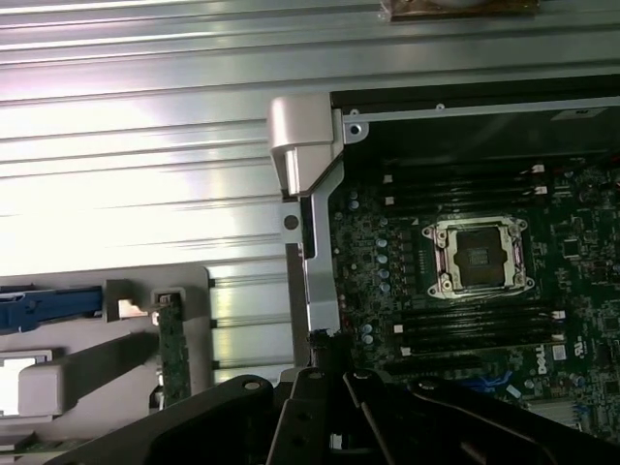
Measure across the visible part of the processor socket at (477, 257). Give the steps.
True size ~ 8.2 cm
Edges: (436, 261), (522, 254)
Size in pixels = sqrt((522 - 436)**2 + (261 - 254)**2) = 86 px
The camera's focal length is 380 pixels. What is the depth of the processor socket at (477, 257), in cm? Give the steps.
Depth = focal length * true size / size in pixels = 380 * 8.2 / 86 = 36.2 cm
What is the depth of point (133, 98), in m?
0.39
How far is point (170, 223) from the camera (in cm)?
38.2
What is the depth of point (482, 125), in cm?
25.0
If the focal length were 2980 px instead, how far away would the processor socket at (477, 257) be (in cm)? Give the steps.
Depth = focal length * true size / size in pixels = 2980 * 8.2 / 86 = 284.1 cm
